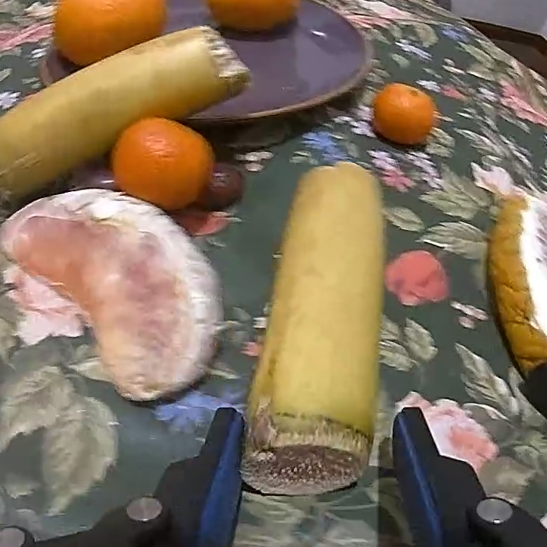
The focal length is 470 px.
(1) Before the grasp: does the banana at (314, 388) fit within a 1.9 cm grip aperture? (yes/no)
Solution: no
(2) Which one's further back, the banana at (314, 388) or the dark purple plate at (310, 61)? Reply in plain English.
Solution: Of the banana at (314, 388) and the dark purple plate at (310, 61), the one sitting further away is the dark purple plate.
(3) what depth is the tiny mandarin at (403, 112) at
Reply in plain English.
Solution: The camera is separated from the tiny mandarin at (403, 112) by 21.6 cm.
